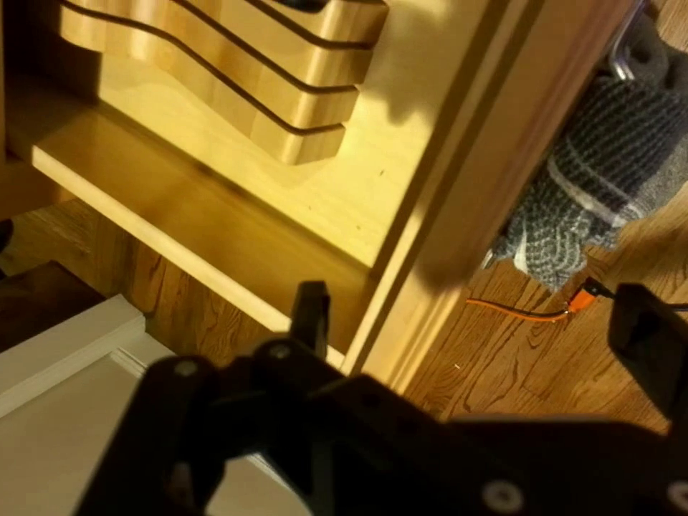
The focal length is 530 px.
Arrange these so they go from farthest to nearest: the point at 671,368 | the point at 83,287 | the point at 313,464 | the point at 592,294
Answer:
the point at 83,287 → the point at 592,294 → the point at 671,368 → the point at 313,464

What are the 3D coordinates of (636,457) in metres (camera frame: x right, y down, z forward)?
(0.048, 0.033, 0.084)

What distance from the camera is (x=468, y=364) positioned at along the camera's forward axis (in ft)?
3.989

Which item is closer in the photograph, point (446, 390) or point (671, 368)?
point (671, 368)

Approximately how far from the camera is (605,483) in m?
0.080

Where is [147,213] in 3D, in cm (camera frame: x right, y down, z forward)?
(-11.2, -2.5, 30.7)

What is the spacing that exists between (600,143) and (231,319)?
134.8 cm

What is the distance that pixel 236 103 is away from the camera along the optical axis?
0.938 feet

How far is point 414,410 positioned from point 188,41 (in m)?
0.269

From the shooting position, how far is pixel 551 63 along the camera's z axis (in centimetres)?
15.7

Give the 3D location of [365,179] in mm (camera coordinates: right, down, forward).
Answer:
(13, -45, 302)

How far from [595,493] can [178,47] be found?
0.982 feet

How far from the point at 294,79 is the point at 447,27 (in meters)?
0.078

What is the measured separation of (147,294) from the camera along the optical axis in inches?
63.21

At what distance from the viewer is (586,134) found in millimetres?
199

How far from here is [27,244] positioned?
181.5 cm

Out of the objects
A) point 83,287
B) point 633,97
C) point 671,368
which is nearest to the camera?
point 671,368

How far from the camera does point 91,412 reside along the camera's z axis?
1.475m

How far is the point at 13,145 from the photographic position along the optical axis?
0.338 meters

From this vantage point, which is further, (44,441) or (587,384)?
(44,441)

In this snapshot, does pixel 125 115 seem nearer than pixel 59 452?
Yes

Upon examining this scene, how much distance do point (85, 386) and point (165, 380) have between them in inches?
63.50

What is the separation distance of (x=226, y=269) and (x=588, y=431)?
22.5 cm
